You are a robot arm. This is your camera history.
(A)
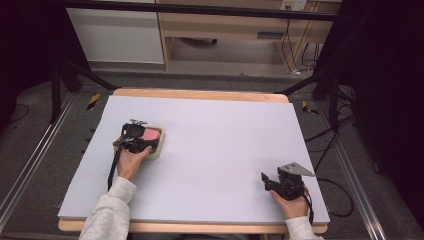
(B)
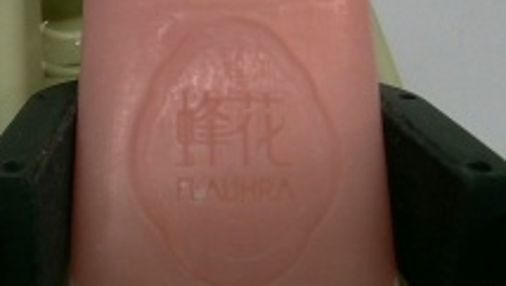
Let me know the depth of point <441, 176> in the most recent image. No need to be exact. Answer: 3 inches
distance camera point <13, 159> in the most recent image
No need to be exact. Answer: 3 inches
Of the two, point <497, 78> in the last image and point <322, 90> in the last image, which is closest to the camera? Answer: point <322, 90> in the last image
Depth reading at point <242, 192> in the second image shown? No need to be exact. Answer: 3 inches
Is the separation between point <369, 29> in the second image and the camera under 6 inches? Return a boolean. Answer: true
